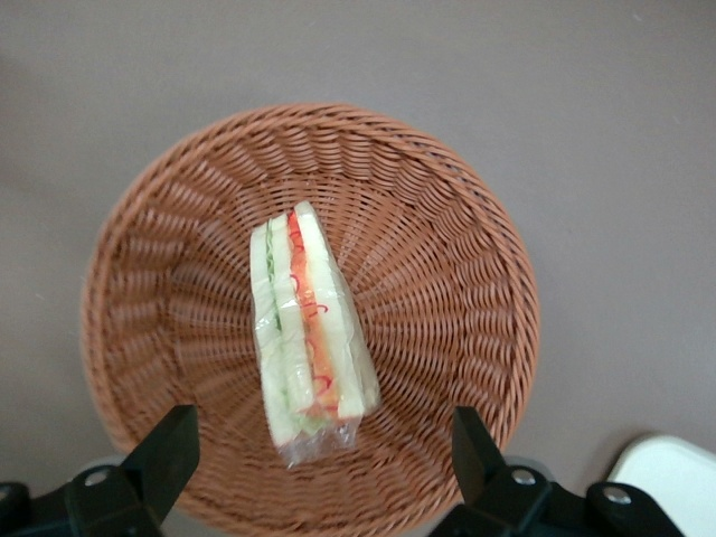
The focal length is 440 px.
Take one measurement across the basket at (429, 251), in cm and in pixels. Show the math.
Real size: about 28.9 cm
Opposite edges: (83, 320), (537, 320)
Size in the image = 537 - 83 = 454 px
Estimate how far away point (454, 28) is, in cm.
31.0
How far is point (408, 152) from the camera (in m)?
0.263
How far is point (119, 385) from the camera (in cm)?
28.6
